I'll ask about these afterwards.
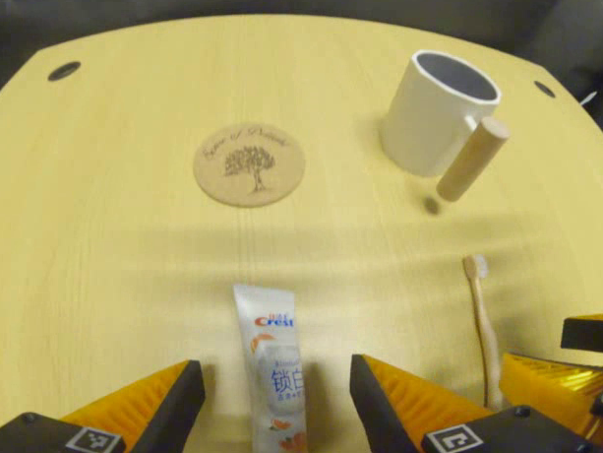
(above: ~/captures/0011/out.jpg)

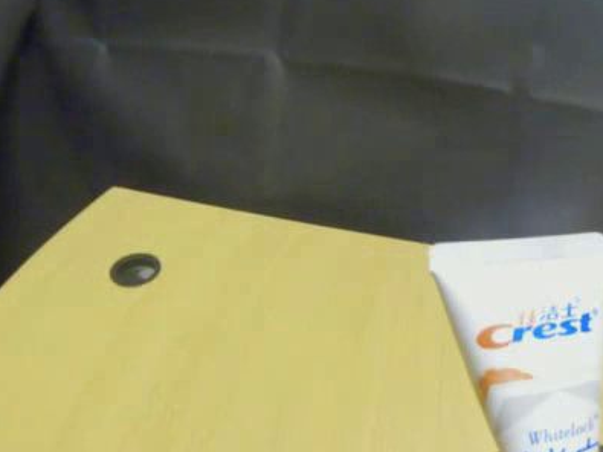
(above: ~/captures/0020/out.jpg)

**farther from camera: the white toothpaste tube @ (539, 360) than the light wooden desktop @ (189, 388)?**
Nope.

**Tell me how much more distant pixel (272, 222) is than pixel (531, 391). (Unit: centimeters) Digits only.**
62.3

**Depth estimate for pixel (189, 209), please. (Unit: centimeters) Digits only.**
72.5

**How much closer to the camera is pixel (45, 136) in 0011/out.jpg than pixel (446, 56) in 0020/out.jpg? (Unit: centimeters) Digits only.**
32.1

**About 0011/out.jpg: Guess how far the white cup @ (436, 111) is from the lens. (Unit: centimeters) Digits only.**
23.1

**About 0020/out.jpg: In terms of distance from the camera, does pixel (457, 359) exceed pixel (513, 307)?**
Yep.

